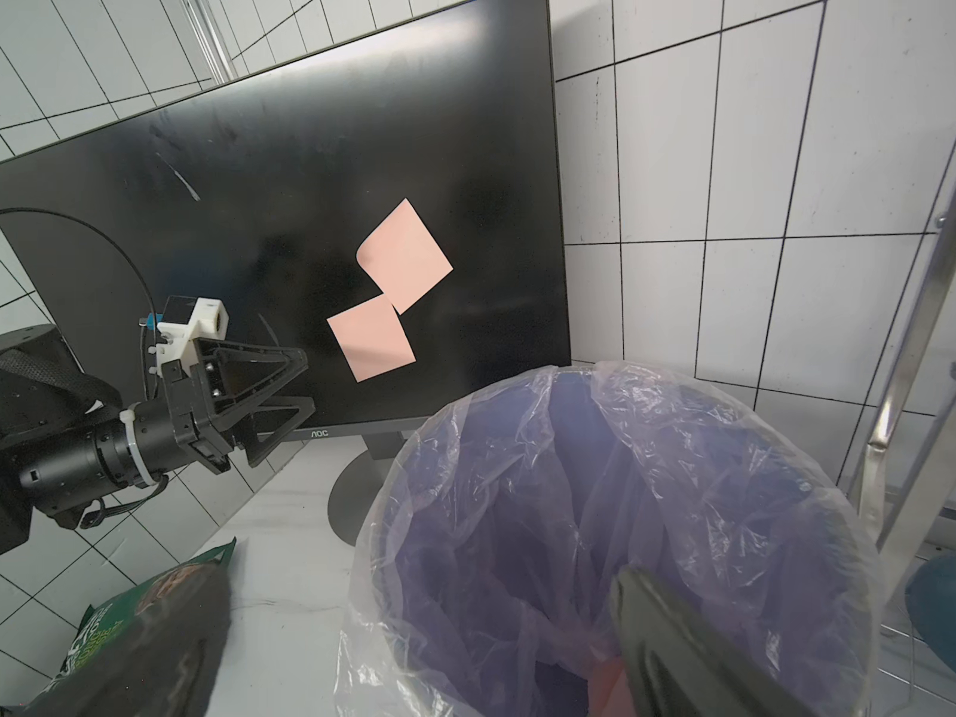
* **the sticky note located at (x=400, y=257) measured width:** 7.3cm.
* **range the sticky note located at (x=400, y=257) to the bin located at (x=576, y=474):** 25.1cm.
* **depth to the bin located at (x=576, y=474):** 35.6cm.
